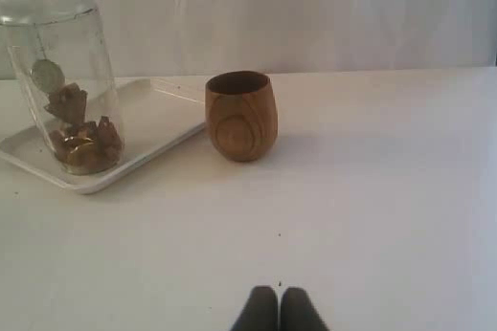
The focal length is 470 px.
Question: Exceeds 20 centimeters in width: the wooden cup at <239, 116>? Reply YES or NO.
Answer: NO

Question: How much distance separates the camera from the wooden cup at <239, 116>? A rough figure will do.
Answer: about 44 centimeters

